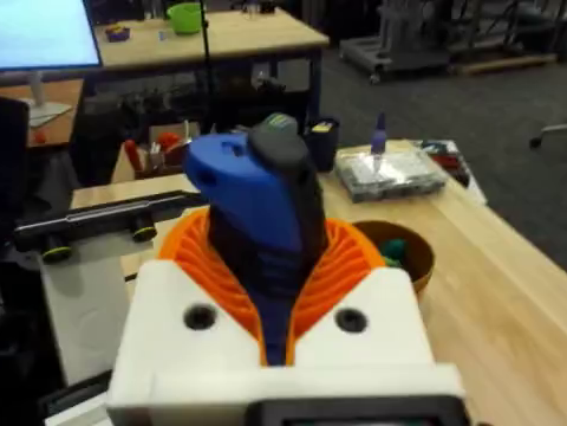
[request] i need the depth for the surface at column 516, row 353
[millimeters]
[reply] 577mm from the camera.
[request] What distance is the bucket near column 398, row 256 from the camera at (millimeters)?
[reply] 606mm.
[request] How much distance separates the camera from the surface at column 147, row 228 (millimeters)?
[reply] The depth is 333mm.
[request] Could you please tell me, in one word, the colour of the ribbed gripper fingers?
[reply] Orange.
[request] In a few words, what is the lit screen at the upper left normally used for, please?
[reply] Displaying a computer's output.
[request] Is distance camera to the surface at column 549, row 387 smaller than 300mm? Yes or no?
[reply] no
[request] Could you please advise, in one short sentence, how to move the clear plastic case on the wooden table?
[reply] Keep it level and hold it with a steady grip so that nothing inside shifts or spills.
